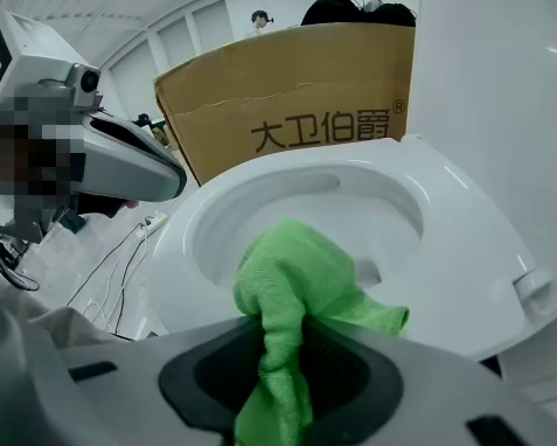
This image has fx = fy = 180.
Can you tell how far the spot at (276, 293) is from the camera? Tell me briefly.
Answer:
Around 10 centimetres.
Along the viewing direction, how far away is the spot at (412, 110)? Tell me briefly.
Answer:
Estimated at 24 centimetres.
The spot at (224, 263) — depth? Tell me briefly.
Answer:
Depth: 30 centimetres.
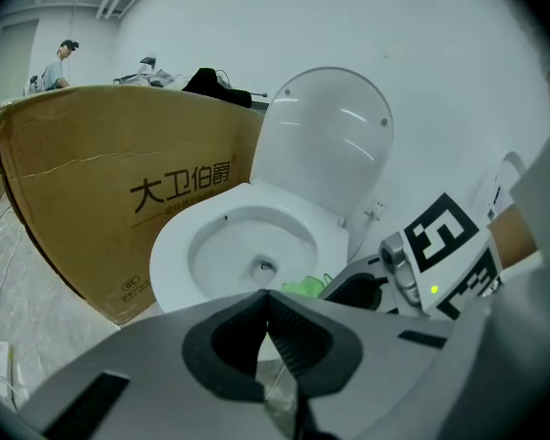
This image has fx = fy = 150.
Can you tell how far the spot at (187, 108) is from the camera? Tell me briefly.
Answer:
Around 25 centimetres.
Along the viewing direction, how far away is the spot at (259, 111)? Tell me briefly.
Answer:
Estimated at 52 centimetres.
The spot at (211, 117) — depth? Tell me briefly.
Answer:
Depth: 33 centimetres.
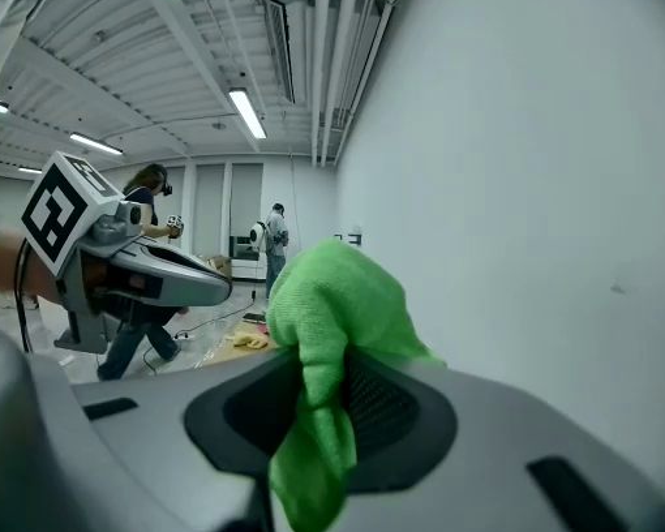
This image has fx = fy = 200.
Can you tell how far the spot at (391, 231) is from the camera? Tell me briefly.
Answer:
Around 106 centimetres.
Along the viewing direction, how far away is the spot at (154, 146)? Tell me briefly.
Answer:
Estimated at 269 centimetres.
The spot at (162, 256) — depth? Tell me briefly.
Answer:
Depth: 16 centimetres.
